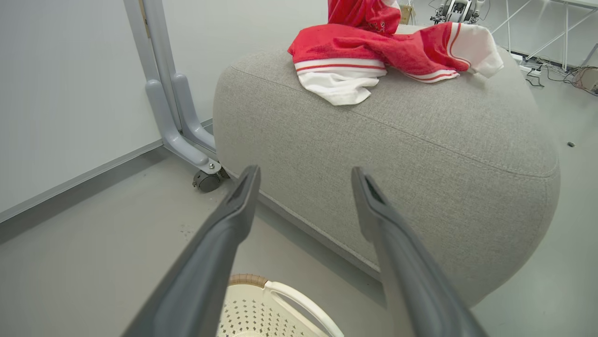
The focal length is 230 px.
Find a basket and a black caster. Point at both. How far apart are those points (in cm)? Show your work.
Basket: pixel (258, 315), depth ≈ 31.1 cm
Black caster: pixel (206, 181), depth ≈ 56.4 cm
Difference in the image plane ≈ 23.7 cm
Depth difference = 56.4 - 31.1 = 25.3 cm
Total distance = √(difference in the image plane² + depth difference²) = √(23.7² + 25.3²) = 34.7 cm
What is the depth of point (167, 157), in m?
0.668
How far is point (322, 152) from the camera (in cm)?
31.4
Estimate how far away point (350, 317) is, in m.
0.395
